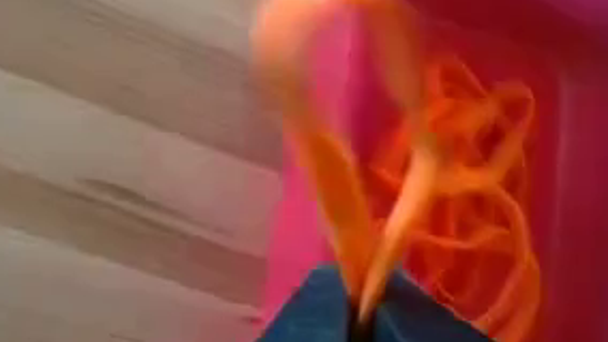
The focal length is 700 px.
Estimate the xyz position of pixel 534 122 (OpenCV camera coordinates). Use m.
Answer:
(0.087, -0.018, 0.263)

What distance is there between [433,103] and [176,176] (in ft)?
0.30

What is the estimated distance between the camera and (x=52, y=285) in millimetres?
202

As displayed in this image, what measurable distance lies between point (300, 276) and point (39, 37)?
10.8 centimetres

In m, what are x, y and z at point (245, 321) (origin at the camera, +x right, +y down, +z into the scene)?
(-0.019, 0.048, 0.219)

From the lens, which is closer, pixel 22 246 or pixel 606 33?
pixel 22 246

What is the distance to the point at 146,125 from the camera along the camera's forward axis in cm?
21.9

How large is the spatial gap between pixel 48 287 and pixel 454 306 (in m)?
0.13

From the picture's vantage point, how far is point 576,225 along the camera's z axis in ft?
0.84

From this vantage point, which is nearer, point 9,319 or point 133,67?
point 9,319

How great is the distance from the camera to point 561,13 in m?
0.24

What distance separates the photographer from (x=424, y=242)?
23.4 centimetres

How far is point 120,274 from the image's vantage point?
20.9 cm

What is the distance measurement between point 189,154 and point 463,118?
0.10 metres

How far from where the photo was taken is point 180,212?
218mm

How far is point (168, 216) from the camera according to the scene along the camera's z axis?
0.712 feet

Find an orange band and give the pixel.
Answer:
(335,112)
